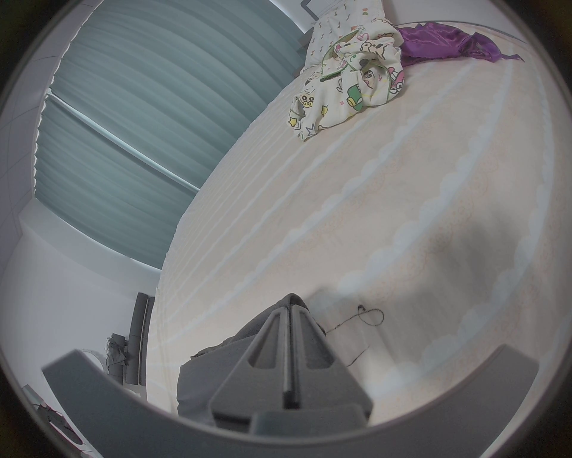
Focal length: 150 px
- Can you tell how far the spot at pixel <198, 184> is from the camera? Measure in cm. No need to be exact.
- I'd estimate 142 centimetres.
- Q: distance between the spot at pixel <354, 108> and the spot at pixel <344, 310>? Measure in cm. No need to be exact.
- My estimate is 27 centimetres.
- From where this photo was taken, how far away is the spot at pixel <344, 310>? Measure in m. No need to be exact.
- Depth: 0.11 metres.
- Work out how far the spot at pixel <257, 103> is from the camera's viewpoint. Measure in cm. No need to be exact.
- That's 110 centimetres.
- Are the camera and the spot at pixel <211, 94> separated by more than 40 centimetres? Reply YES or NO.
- YES
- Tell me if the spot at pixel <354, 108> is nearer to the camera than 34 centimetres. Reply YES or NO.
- YES
